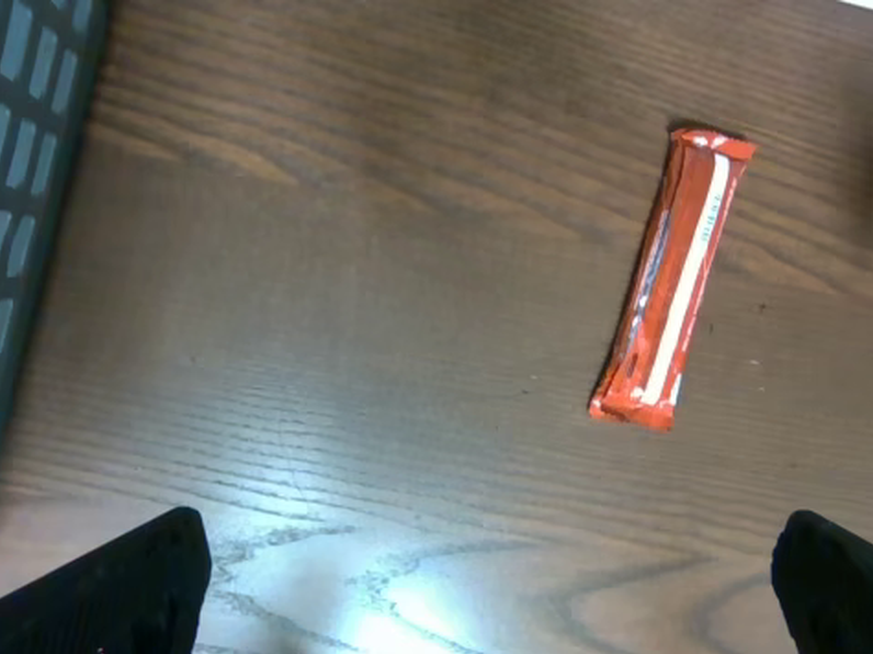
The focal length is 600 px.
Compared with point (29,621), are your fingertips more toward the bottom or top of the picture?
The fingertips are nearer the top of the picture than point (29,621).
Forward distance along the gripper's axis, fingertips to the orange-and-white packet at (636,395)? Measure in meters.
0.226 m in the pointing direction.
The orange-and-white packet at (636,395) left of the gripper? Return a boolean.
False
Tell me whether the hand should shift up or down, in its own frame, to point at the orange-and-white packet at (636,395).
You'd move down.
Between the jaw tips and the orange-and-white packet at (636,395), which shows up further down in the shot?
In the shot, the jaw tips appear further down.
